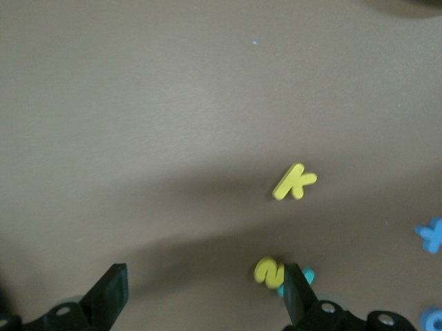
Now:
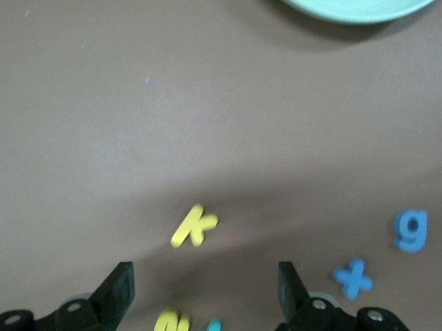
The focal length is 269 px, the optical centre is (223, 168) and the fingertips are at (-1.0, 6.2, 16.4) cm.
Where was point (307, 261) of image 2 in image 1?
[392, 218]
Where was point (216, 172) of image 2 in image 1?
[315, 133]
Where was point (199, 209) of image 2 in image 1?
[301, 166]
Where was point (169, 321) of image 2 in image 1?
[269, 267]
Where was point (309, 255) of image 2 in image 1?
[394, 213]
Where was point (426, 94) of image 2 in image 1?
out of view
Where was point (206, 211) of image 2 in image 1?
[305, 169]
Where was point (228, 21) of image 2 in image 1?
out of view
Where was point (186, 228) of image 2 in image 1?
[289, 183]
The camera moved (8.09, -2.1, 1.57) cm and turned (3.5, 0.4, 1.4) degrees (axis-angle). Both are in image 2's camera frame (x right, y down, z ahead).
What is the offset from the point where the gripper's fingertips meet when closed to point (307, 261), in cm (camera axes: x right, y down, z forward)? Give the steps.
Match in image 1: (392, 218)
Lens distortion: small
With the camera's turn undone = (392, 218) rotated by (-3.5, -0.4, -1.4) degrees = (393, 231)
Shift in x = 393 - 307 = 86 px
Pixels from centre = 393 - 223 = 170 px
Depth = (focal length * move right - pixels from centre * move ahead) / shift = (269 * 8.09 - 170 * 1.57) / 86 = (2176.21 - 266.9) / 86 = 1909.31 / 86 = 22.2 cm
Right of the camera = (x - centre x) * depth / focal length = (307 - 223) * 22.2 / 269 = 6.9 cm
Down from the camera = (y - centre y) * depth / focal length = (261 - 168) * 22.2 / 269 = 7.7 cm
Offset = (right, down, depth) - fingertips = (6.9, 7.7, 22.2) - (-1.0, 6.2, 16.4) = (7.9, 1.5, 5.8) cm
Between the fingers? no
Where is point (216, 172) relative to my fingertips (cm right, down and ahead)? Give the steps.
Match in image 1: (315, 133)
Lens distortion: small
With the camera's turn undone = (315, 133) rotated by (-3.5, -0.4, -1.4) degrees = (312, 147)
Shift in x = 312 - 216 = 96 px
Pixels from centre = 312 - 223 = 89 px
Depth = (focal length * move right - pixels from centre * move ahead) / shift = (269 * 8.09 - 89 * 1.57) / 96 = (2176.21 - 139.73) / 96 = 2036.48 / 96 = 21.2 cm
Right of the camera = (x - centre x) * depth / focal length = (216 - 223) * 21.2 / 269 = -0.6 cm
Down from the camera = (y - centre y) * depth / focal length = (172 - 168) * 21.2 / 269 = 0.3 cm
Offset = (right, down, depth) - fingertips = (-0.6, 0.3, 21.2) - (-1.0, 6.2, 16.4) = (0.4, -5.9, 4.8) cm
Between the fingers? no
